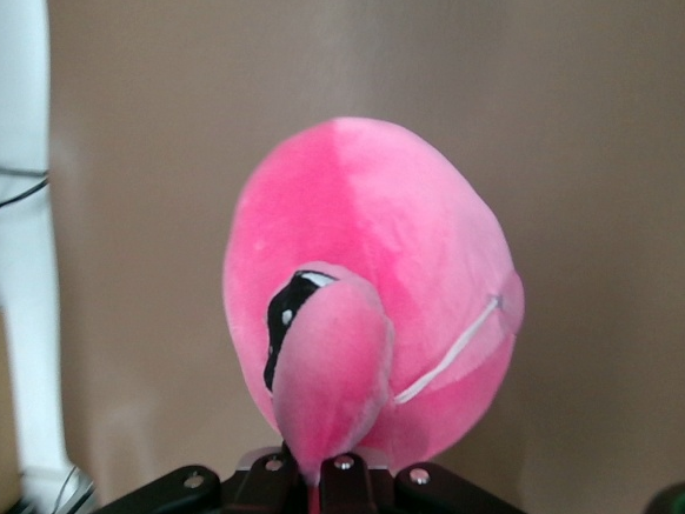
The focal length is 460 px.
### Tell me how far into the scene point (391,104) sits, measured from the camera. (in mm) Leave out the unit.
522

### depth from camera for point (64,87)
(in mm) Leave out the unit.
550

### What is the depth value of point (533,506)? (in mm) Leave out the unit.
604

